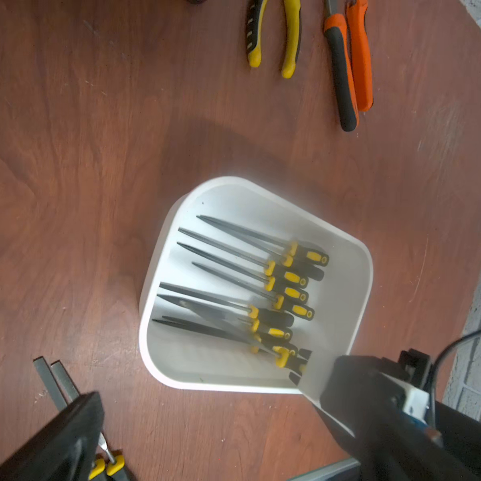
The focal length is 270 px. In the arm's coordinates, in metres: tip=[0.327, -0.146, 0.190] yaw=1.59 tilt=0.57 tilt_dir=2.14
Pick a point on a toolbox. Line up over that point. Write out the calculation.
Toolbox: pixel (190, 359)
Spot straight below the gripper: (152, 295)
Error right in the picture ≈ 0.039 m
Error up in the picture ≈ -0.075 m
Picture right, in the arm's axes = (cos(yaw), sin(yaw)) = (cos(1.59), sin(1.59)) = (-0.019, 1.000)
Picture up, in the arm's axes = (-sin(yaw), cos(yaw)) = (-1.000, -0.019)
Move = error right · picture right + error up · picture up = 0.039 · (-0.019, 1.000) + (-0.075) · (-1.000, -0.019) = (0.074, 0.040) m
Goal = tip + move = (0.327, -0.146) + (0.074, 0.040) = (0.401, -0.106) m
Distance to move = √(0.074² + 0.040²) = 0.084 m
Lined up before the move (within 0.02 m)? 0.084 ≥ 0.02, so no
